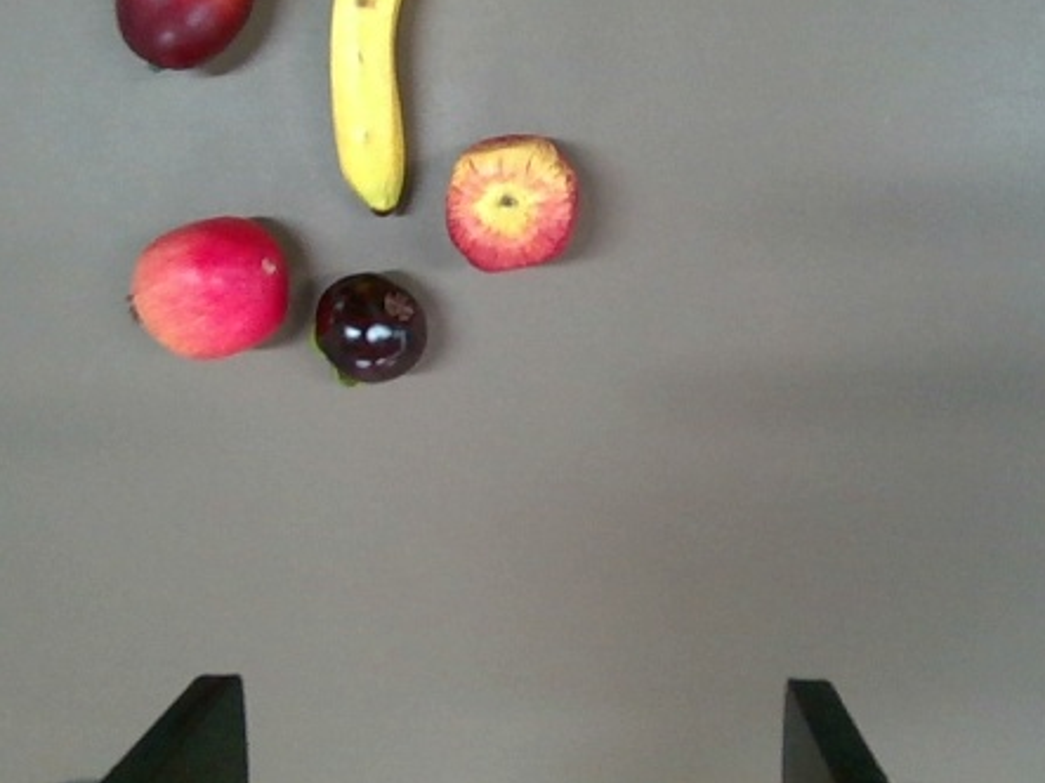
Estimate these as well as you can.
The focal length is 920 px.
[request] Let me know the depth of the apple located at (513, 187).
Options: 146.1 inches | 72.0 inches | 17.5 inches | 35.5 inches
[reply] 17.5 inches
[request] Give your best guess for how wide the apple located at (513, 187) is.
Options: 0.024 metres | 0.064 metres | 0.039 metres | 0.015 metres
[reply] 0.064 metres
